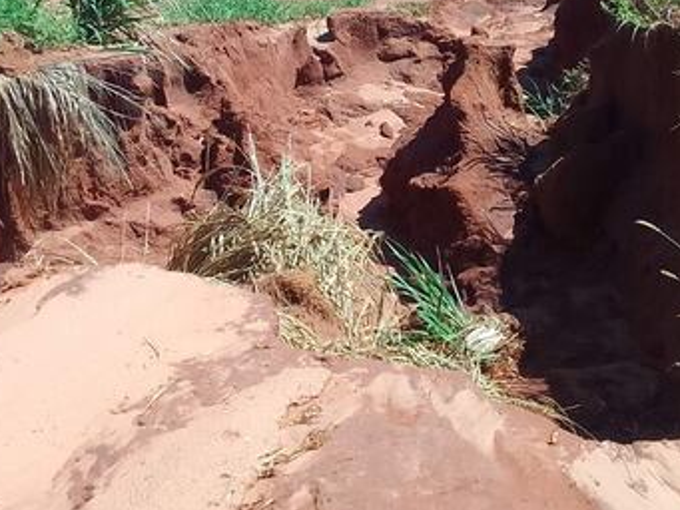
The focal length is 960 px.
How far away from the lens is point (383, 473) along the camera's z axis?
207cm

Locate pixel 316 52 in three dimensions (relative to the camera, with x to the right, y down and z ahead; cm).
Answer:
(-20, -174, 813)

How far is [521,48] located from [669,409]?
5857 mm

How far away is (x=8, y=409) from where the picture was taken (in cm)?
262

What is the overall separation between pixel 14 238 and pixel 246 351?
3264 mm

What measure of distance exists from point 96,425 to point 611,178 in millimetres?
3450

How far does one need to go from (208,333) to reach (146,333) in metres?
0.18

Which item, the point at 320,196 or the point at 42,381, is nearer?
the point at 42,381

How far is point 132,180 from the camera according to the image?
232 inches

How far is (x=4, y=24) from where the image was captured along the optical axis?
6.34m

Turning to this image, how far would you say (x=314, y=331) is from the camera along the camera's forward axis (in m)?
3.23

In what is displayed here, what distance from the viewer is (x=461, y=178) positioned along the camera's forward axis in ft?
18.2

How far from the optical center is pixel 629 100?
5.30m

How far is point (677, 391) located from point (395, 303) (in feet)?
4.18

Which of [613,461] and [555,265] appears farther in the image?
[555,265]

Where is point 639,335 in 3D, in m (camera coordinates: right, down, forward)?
(1.41, 0.38, 4.42)

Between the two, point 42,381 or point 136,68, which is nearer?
point 42,381

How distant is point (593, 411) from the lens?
3.87 metres

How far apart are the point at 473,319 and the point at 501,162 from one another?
1.60 metres

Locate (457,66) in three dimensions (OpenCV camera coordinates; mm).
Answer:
(784, -1257, 6245)

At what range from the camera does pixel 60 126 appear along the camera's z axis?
556 cm

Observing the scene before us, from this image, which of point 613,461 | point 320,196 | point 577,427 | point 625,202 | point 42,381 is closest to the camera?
point 613,461

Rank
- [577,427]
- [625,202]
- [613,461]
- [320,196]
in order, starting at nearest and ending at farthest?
[613,461] < [577,427] < [625,202] < [320,196]
